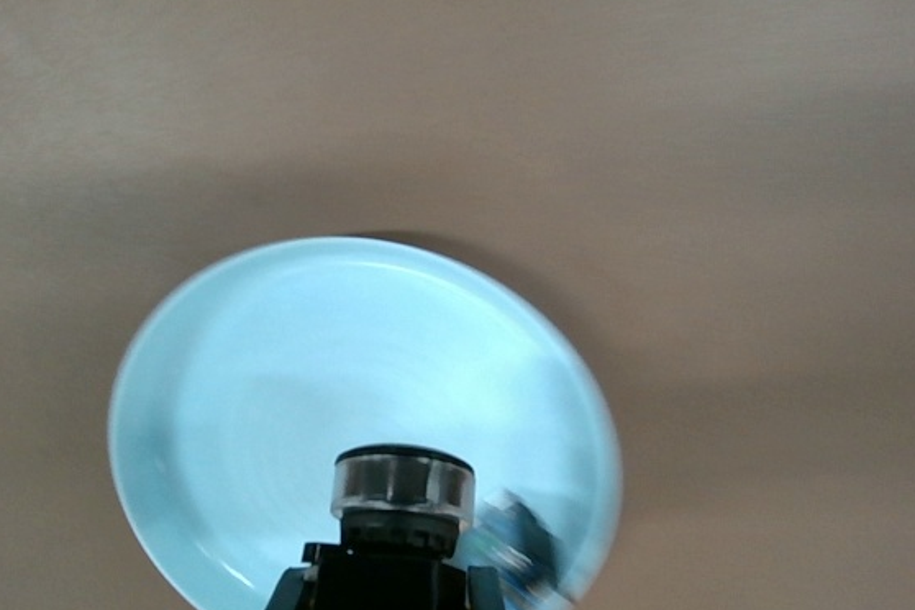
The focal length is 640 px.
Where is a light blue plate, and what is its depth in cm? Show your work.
Pixel: (304, 351)
Edges: (110, 436), (612, 430)
Size in the image = √((612 − 110)² + (436 − 430)²) = 502 px
True size ≈ 18.2 cm
Depth = focal length × true size / size in the image = 640 × 18.2 / 502 = 23.2 cm
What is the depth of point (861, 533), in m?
0.24
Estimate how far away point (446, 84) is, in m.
0.20
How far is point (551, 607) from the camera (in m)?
0.23
